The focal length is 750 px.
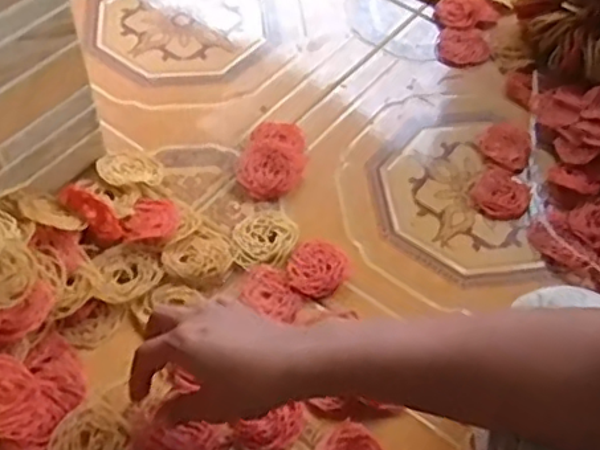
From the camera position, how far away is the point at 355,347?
0.467 m

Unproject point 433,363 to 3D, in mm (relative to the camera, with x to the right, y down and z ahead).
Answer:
(81, 83, 450)

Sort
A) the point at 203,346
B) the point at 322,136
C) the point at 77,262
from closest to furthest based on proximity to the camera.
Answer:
the point at 203,346 < the point at 77,262 < the point at 322,136

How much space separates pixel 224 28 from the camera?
87.5cm

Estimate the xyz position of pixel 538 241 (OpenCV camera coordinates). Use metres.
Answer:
(0.223, 0.016, 0.683)

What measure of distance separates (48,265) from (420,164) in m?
0.359

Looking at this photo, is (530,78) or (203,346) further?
(530,78)

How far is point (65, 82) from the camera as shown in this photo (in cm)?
63.8

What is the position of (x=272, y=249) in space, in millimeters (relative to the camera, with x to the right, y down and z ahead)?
(-24, 21, 675)

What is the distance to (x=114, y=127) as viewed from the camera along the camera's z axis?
0.775m

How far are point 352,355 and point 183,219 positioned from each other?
0.278 meters

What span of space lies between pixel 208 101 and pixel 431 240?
278mm

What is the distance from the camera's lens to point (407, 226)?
2.306 ft

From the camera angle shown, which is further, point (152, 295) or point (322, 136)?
point (322, 136)

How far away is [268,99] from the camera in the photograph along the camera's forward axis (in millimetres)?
782

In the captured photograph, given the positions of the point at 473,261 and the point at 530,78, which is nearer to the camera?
the point at 473,261

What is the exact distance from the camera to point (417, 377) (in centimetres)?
45.6

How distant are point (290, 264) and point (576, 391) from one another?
301mm

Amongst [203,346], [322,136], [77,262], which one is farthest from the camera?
[322,136]

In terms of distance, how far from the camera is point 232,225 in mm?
693

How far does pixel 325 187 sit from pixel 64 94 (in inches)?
9.74

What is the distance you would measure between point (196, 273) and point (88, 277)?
87 millimetres

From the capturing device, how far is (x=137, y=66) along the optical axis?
82.3 centimetres
